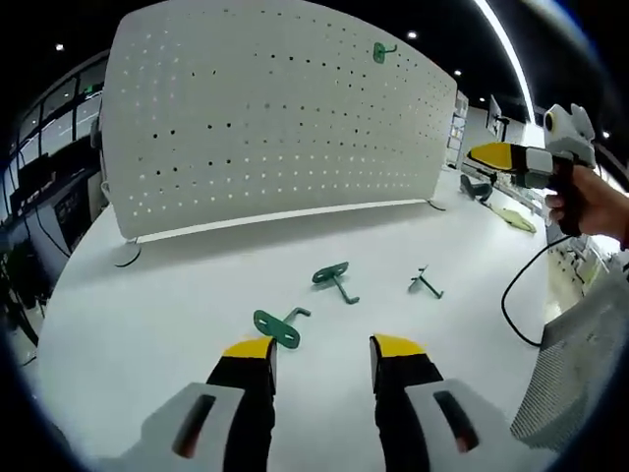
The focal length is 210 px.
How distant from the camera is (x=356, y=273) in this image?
0.244 meters

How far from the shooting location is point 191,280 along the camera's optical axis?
0.650 feet

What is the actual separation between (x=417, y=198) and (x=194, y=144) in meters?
0.509

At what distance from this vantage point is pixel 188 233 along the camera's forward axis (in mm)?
273

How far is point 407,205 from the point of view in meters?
0.470

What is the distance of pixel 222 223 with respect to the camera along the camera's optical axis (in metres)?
0.302

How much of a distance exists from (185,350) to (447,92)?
2.193 ft

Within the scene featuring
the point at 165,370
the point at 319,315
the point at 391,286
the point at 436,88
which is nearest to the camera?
the point at 165,370

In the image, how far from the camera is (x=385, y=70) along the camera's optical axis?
26.3 cm

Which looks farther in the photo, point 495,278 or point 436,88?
point 436,88

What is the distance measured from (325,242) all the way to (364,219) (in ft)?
0.370

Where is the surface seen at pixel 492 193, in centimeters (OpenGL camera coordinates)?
(113.7, 31.5, -98.6)

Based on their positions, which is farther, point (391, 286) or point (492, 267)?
point (492, 267)

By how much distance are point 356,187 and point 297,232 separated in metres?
0.155

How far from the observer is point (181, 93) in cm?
16.6

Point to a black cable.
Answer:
(503, 301)

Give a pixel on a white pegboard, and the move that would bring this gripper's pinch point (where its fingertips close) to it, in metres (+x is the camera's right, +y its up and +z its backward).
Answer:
(265, 118), offset (-0.071, 0.217, -0.117)

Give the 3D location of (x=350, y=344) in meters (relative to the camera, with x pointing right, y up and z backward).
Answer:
(0.027, -0.089, -0.163)

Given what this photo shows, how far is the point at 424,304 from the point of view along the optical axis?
207mm

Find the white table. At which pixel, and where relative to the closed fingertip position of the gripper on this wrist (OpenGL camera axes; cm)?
[157, 295], offset (-17.3, -0.8, -4.5)
